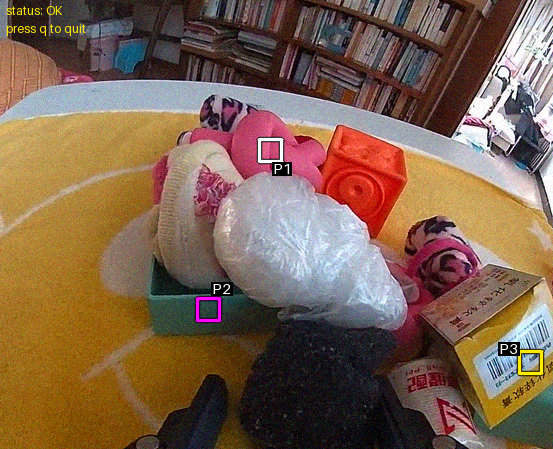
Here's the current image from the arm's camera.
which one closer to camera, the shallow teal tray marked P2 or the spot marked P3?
spot marked P3
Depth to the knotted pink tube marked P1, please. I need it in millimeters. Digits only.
146
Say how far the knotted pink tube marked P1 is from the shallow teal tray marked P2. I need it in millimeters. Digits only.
76
